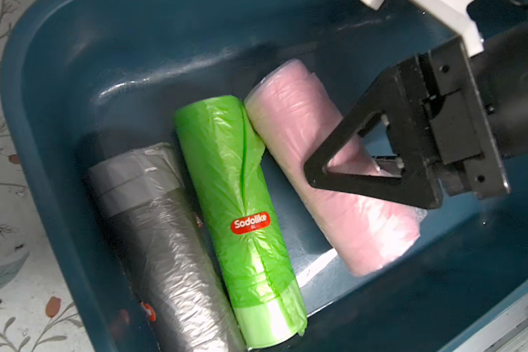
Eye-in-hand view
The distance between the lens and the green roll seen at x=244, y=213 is 20.0 cm.
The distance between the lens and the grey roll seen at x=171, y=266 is 18.6 cm.
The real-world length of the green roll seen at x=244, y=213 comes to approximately 14.3 cm.
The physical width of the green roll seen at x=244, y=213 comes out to 4.1 cm.
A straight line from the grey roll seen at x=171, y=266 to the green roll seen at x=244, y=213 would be 4.9 cm long.
